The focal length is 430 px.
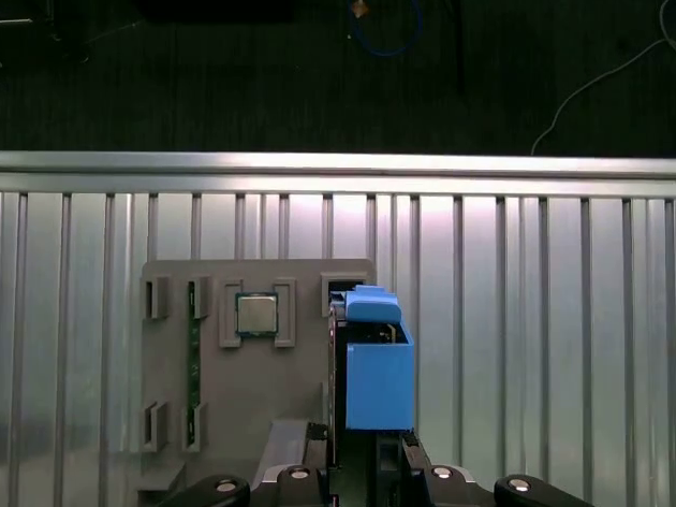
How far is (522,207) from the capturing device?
390 mm

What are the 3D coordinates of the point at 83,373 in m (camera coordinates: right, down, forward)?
(-0.227, 0.107, 0.373)

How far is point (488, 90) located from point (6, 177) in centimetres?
119.7

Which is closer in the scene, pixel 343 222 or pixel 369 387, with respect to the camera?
pixel 369 387

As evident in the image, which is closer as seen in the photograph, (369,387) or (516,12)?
(369,387)

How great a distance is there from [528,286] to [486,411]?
0.12 metres

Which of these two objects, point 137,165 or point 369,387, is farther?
point 137,165

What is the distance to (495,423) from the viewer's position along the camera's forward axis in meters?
0.38

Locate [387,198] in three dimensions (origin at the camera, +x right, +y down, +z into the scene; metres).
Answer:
(0.045, -0.050, 0.388)

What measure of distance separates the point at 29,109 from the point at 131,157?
3.655 ft

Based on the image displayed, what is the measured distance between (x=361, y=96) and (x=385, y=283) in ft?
3.15

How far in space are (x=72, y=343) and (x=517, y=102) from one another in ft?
4.13

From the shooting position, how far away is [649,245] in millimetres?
391

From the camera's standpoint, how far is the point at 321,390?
371 millimetres

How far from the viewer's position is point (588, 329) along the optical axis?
1.263 ft

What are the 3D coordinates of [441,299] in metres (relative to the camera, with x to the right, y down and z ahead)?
(0.094, 0.041, 0.384)

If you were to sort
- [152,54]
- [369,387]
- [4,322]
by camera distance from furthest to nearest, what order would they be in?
[152,54], [4,322], [369,387]

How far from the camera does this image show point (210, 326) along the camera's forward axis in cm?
36.9

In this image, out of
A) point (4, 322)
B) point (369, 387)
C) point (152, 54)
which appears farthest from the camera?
point (152, 54)

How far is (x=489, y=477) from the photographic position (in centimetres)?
37.7

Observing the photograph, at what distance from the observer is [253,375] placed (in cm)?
36.9

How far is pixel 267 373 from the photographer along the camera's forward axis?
0.37m

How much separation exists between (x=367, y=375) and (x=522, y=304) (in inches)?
12.09
